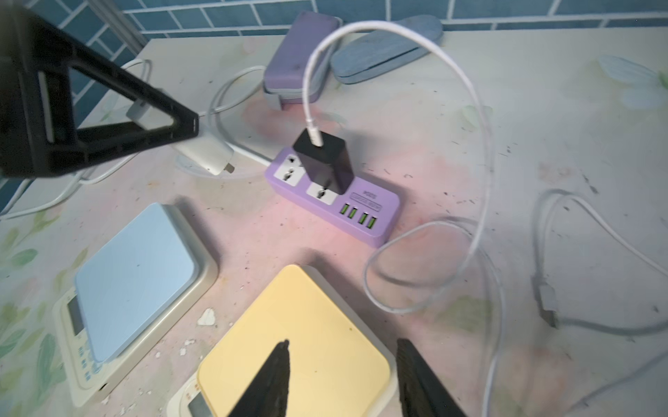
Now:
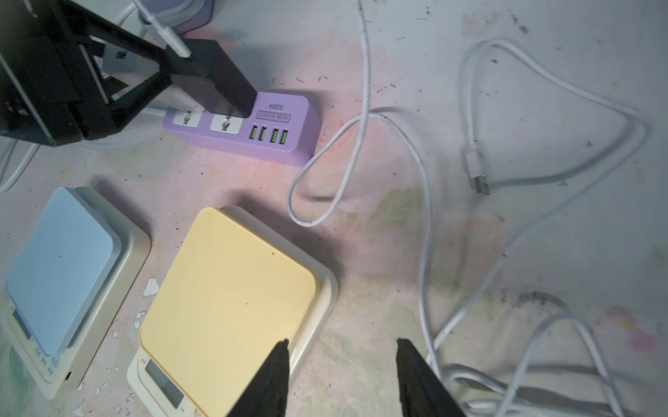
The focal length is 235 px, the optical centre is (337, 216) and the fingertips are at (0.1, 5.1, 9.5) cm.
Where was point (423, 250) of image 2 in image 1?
[492, 365]
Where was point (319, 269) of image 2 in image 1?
[389, 355]
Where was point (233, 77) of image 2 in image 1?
[347, 165]
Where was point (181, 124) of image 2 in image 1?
[280, 179]
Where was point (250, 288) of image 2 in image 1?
[323, 357]
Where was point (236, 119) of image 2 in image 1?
[332, 192]
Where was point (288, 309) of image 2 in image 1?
[358, 389]
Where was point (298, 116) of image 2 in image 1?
[388, 210]
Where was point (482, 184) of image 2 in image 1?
[555, 319]
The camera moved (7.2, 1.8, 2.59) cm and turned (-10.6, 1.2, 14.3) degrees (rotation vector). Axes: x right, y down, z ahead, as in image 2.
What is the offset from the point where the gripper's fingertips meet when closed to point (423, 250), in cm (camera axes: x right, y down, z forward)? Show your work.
Same point in image 1: (492, 365)
Lens distortion: small
Without the rotation = (492, 365) rotated by (10.6, -1.2, -14.3) degrees = (497, 272)
Parallax in x = 497 - 423 = 74 px
Pixels from centre = 497 - 337 = 160 px
Depth = (focal length * move right - pixels from centre * move ahead) / parallax = (235 * 7.2 - 160 * 2.59) / 74 = (1692 - 414.4) / 74 = 1277.6 / 74 = 17.3 cm
Right of the camera ≈ 6.4 cm
Down from the camera ≈ 2.3 cm
Offset = (right, down, depth) - fingertips = (6.4, 2.3, 17.3) - (0.1, 5.1, 9.5) = (6.3, -2.8, 7.8) cm
Would closing now pinch that exact spot? no
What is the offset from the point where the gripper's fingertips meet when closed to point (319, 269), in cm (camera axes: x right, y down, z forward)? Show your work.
Same point in image 1: (389, 355)
Lens distortion: small
Without the rotation = (389, 355) rotated by (10.6, -1.2, -14.3) degrees = (405, 287)
Parallax in x = 405 - 319 = 86 px
Pixels from centre = 405 - 337 = 68 px
Depth = (focal length * move right - pixels from centre * move ahead) / parallax = (235 * 7.2 - 68 * 2.59) / 86 = (1692 - 176.12) / 86 = 1515.88 / 86 = 17.6 cm
Right of the camera ≈ -1.3 cm
Down from the camera ≈ 3.7 cm
Offset = (right, down, depth) - fingertips = (-1.3, 3.7, 17.6) - (0.1, 5.1, 9.5) = (-1.4, -1.4, 8.1) cm
Would closing now pinch that exact spot? no
